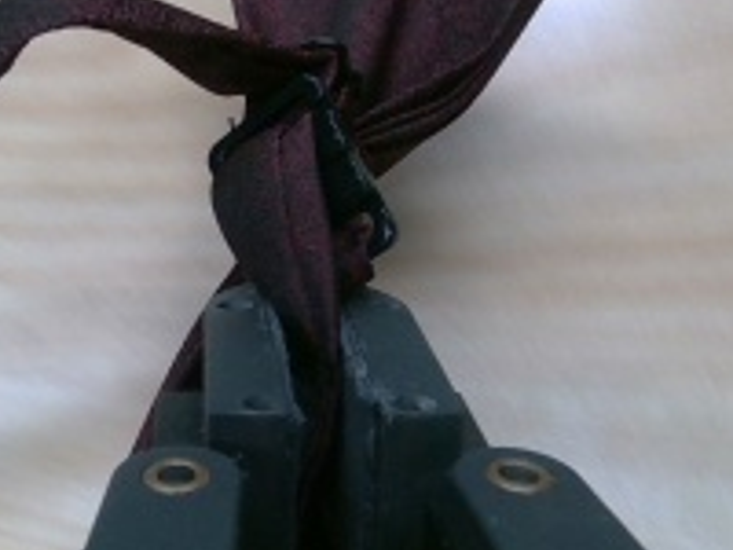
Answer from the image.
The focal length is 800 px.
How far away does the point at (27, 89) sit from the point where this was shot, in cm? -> 16.3
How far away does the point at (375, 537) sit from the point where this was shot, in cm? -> 7.7
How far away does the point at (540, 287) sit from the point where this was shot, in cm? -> 14.6
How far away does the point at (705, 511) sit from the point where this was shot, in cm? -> 12.9
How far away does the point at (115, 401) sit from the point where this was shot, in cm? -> 13.2
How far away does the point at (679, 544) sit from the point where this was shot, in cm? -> 12.6
